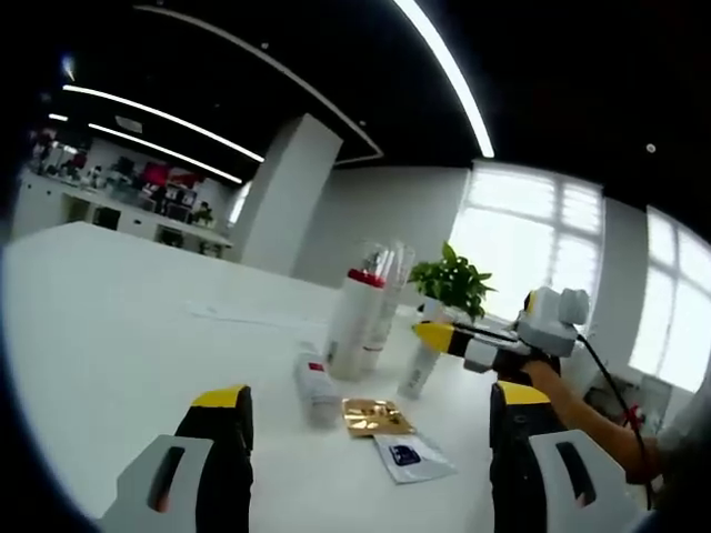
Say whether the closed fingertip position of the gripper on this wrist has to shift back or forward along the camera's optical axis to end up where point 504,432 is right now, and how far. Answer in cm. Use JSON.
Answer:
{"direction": "back", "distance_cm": 6.1}

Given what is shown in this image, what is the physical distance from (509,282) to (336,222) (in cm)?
263.8

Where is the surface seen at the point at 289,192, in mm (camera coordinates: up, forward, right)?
(1059, 2629, -942)

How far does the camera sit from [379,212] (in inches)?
124.03

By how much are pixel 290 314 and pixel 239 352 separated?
0.782 feet

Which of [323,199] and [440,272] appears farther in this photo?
[323,199]

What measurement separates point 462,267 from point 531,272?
5.134ft

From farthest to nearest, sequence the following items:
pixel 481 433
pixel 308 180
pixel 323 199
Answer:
pixel 323 199, pixel 308 180, pixel 481 433

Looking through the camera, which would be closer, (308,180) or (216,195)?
(308,180)

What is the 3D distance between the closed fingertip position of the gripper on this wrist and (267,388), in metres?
0.12

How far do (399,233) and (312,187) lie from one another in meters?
1.27

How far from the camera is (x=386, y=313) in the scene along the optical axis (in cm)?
32.7

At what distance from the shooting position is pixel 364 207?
3.32 meters

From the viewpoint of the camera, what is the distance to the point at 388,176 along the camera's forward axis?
321.3cm

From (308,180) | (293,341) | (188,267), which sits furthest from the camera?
(308,180)

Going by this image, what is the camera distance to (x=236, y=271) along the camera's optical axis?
2.306 ft

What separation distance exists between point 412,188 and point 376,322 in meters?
2.95

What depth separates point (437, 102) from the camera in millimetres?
1808

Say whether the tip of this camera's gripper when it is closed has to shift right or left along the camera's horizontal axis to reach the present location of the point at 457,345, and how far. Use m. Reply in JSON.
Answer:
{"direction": "right", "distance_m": 0.098}

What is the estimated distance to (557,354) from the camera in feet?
0.59

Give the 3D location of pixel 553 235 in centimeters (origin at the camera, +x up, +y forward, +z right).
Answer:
(44.2, 180.4, 188.9)

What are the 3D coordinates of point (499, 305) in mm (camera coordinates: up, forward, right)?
(-257, 2044, 1296)

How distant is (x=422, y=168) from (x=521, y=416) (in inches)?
129.63

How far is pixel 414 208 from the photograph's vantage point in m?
2.83

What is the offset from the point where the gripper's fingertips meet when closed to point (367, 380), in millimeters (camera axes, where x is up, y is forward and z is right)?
(-82, 167, 3)

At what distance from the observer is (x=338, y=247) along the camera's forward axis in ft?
11.34

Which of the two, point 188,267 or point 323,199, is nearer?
point 188,267
